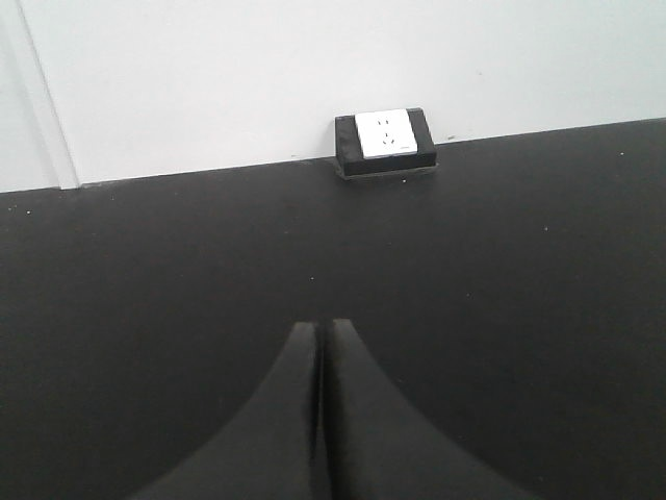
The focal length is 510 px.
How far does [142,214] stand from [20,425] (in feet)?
1.17

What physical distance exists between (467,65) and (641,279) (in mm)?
442

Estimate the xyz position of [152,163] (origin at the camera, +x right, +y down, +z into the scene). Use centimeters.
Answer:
(-27.2, -10.3, 82.8)

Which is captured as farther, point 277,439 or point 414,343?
point 414,343

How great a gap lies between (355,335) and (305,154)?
2.502 ft

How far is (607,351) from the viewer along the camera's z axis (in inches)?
17.25

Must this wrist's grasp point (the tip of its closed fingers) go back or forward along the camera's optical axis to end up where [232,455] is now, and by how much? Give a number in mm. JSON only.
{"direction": "back", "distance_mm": 54}

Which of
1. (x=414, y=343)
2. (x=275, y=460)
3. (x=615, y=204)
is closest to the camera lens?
(x=275, y=460)

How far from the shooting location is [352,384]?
8.6 cm

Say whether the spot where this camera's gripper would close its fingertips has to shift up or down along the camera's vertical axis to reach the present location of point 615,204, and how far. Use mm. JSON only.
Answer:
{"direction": "up", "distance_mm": 58}

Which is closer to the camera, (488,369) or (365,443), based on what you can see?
(365,443)

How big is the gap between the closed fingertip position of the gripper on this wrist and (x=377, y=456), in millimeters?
55

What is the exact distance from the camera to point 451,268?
559 mm

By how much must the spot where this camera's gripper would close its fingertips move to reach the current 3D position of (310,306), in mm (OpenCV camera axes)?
(-12, 50, 397)

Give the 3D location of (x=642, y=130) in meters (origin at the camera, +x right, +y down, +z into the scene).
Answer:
(0.537, -0.161, 0.867)

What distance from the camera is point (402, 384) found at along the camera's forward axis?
42.1 centimetres

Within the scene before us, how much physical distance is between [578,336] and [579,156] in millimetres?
430

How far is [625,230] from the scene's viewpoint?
600 mm

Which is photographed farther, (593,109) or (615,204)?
(593,109)

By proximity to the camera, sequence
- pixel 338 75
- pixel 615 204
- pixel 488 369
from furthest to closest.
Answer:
pixel 338 75
pixel 615 204
pixel 488 369

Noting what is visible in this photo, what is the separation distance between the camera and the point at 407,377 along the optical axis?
0.43 metres

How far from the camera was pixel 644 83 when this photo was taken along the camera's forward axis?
0.88 m

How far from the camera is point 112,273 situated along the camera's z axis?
1.951ft

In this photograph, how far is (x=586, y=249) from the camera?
573 millimetres

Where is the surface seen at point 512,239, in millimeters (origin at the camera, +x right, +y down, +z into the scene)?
(223, 14, 603)

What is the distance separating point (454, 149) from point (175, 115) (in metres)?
0.45

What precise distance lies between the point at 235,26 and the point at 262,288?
1.342 ft
